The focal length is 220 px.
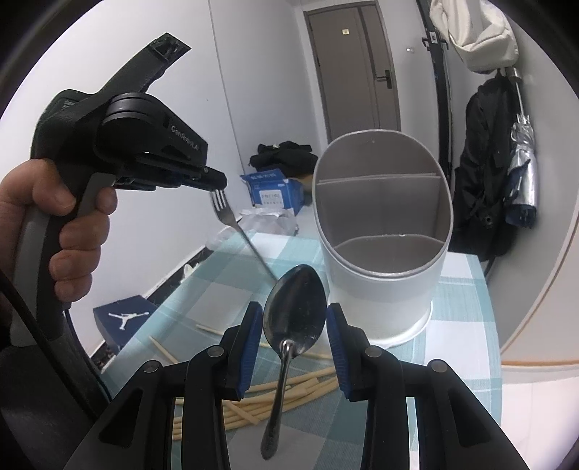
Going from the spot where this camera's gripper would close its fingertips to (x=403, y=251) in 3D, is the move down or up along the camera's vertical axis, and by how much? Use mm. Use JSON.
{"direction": "up", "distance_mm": 35}

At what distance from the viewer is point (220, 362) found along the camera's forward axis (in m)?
0.069

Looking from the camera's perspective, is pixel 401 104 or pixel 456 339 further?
pixel 401 104

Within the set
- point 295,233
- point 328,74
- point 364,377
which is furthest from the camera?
point 328,74

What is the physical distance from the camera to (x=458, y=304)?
20.7 centimetres

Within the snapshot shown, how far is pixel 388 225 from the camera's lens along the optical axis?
0.182 metres

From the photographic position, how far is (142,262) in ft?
2.710

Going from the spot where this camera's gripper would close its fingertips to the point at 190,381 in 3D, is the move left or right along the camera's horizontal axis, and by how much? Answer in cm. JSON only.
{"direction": "left", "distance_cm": 3.4}

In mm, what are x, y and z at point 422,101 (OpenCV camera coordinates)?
(1256, -1483, 1598)

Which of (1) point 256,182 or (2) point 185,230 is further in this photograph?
(1) point 256,182

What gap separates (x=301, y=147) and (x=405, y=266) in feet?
5.041

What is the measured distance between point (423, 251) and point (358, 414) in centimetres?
14.0

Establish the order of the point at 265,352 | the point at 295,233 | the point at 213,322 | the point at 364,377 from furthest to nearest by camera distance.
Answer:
the point at 295,233
the point at 213,322
the point at 265,352
the point at 364,377

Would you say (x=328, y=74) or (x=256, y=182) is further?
(x=328, y=74)

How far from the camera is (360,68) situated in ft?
5.539

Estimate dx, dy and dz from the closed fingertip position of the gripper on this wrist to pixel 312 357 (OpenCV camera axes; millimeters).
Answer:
(15, 68, 69)

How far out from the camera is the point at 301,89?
1842mm

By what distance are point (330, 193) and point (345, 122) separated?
246.7cm

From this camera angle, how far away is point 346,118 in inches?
83.57

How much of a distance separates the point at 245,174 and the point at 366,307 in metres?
1.380

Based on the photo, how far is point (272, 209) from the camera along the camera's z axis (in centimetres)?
130.4

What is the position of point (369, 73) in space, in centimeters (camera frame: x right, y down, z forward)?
(75.5, -182.5, 168.3)

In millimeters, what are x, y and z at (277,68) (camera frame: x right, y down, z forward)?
(-160, -1558, 1456)

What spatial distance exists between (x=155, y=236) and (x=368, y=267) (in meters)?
1.003

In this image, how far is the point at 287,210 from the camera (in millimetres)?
1411

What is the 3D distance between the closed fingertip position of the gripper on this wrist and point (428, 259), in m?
0.097

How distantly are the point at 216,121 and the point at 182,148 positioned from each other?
48.61 inches
